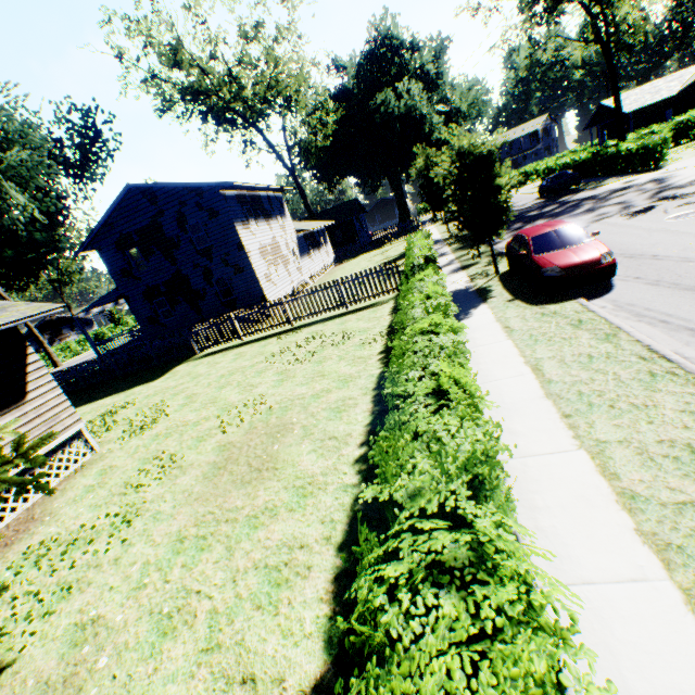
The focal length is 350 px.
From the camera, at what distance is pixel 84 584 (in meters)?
5.72

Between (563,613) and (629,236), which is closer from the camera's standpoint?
(563,613)

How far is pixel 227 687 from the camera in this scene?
3.57 metres

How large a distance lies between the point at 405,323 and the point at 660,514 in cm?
452

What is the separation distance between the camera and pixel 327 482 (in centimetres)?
596

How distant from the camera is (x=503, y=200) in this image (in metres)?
11.9

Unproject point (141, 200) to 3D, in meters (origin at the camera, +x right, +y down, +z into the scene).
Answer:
(-12.66, -9.05, 21.38)

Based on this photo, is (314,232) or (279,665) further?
(314,232)

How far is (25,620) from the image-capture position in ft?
17.7

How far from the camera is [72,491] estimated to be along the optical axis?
913 centimetres

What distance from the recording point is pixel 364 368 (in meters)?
9.92

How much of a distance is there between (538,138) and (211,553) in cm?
8854

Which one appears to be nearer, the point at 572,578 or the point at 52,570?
the point at 572,578

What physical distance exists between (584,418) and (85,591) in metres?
8.23

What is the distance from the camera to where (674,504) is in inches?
142

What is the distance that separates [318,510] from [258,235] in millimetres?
21542

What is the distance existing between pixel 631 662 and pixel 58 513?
10.8 meters

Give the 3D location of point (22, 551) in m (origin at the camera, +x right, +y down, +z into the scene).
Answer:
(-6.84, 4.28, 7.31)

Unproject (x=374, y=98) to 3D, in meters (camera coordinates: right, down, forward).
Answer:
(3.62, -33.91, 47.28)

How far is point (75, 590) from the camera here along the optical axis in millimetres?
5672

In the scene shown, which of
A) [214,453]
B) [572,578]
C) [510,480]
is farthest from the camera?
[214,453]

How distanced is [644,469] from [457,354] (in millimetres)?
2479

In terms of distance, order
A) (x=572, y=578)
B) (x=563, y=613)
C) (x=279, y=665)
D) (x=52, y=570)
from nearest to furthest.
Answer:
(x=563, y=613)
(x=572, y=578)
(x=279, y=665)
(x=52, y=570)
